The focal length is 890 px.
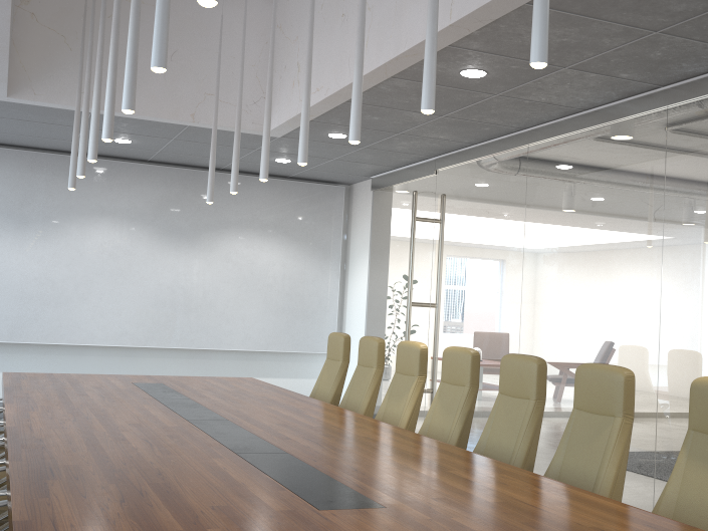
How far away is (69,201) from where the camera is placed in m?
11.8

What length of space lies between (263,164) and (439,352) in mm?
3922

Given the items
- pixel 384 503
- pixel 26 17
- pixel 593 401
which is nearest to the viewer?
pixel 384 503

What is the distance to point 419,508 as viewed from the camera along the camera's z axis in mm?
3315

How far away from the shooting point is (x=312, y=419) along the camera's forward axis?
585 cm

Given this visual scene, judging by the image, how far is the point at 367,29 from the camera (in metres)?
7.09

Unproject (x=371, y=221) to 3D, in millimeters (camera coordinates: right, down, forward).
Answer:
(241, -618, 12451)

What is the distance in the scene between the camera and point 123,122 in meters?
9.68

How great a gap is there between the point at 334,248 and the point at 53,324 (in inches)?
158

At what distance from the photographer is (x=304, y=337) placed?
12.9 m

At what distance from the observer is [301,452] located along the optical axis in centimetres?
448

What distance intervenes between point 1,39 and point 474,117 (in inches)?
163

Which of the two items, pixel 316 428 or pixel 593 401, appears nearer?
pixel 593 401

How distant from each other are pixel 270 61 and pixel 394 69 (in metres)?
1.08

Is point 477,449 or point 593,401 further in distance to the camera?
point 477,449

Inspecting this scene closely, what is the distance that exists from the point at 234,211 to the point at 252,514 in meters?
9.70

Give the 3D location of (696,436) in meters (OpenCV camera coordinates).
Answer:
(1.58, 0.79, 4.07)

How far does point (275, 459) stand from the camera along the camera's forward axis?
4.23m

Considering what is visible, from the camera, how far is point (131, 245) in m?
12.0

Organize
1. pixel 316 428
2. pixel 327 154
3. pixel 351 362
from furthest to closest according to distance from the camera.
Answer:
pixel 351 362
pixel 327 154
pixel 316 428

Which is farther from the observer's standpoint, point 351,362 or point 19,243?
point 351,362

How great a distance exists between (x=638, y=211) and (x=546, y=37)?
3.98 meters

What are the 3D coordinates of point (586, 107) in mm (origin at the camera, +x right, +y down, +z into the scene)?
(2045, -1384, 7741)
